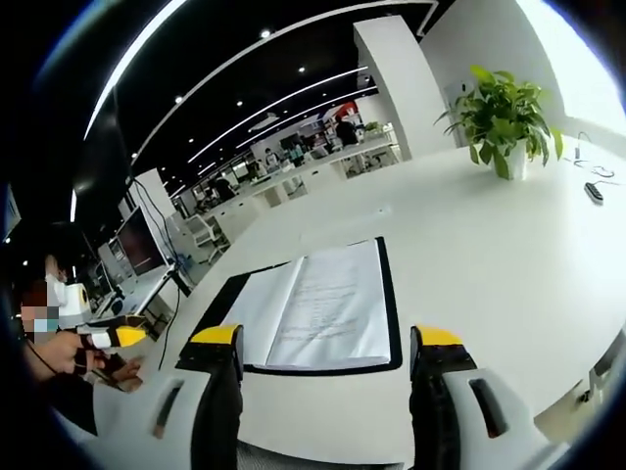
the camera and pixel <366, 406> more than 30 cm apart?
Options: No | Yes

No

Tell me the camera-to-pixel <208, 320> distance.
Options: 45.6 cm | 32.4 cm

45.6 cm

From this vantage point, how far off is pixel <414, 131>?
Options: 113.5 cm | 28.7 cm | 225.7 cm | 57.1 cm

225.7 cm

